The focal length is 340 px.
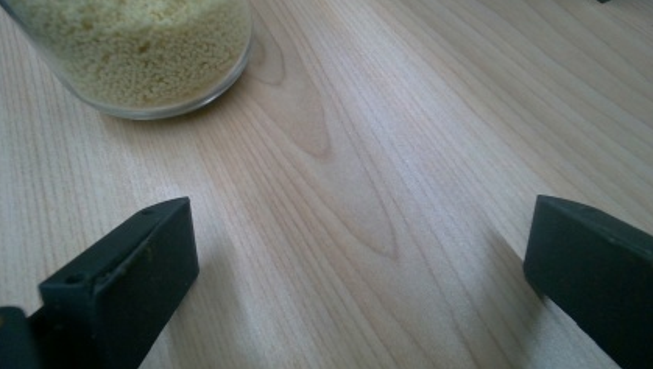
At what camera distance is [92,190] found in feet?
0.419

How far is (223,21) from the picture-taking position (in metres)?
0.120

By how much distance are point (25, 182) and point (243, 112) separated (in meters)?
0.087

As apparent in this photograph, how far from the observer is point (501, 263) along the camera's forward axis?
4.51 inches

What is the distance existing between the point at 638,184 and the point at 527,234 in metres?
0.051

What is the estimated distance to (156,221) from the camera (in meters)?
0.074

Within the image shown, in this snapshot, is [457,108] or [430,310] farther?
[457,108]

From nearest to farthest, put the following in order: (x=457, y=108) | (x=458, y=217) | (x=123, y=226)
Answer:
(x=123, y=226), (x=458, y=217), (x=457, y=108)

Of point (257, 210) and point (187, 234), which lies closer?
point (187, 234)

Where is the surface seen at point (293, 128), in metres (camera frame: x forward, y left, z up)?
(0.140, 0.014, 0.023)

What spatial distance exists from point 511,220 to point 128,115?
148 mm

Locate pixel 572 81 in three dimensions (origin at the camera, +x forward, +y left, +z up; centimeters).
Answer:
(15.1, -11.1, 4.6)

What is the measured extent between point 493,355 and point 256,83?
137 mm

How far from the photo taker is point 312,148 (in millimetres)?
136

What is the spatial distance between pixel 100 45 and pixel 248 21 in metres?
0.057

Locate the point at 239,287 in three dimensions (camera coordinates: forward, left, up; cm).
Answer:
(11.1, 2.9, -3.4)

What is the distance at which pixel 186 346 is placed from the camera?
10.3cm

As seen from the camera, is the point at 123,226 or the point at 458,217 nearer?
the point at 123,226

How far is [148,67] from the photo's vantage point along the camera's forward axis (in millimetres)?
114

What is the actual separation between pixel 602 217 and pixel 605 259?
0.011 m

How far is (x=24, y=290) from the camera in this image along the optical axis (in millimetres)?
111

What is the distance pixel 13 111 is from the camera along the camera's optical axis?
14.5 cm

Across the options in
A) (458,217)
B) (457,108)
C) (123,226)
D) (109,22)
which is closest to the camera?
(123,226)
